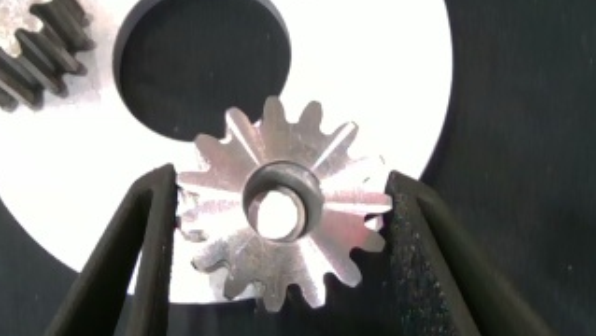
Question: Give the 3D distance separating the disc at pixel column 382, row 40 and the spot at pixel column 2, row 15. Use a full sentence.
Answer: The vector from the disc at pixel column 382, row 40 to the spot at pixel column 2, row 15 has a length of 3.9 inches.

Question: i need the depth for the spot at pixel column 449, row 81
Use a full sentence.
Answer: The camera is separated from the spot at pixel column 449, row 81 by 6.8 inches.

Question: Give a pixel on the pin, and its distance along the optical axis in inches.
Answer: column 275, row 215, 4.9 inches

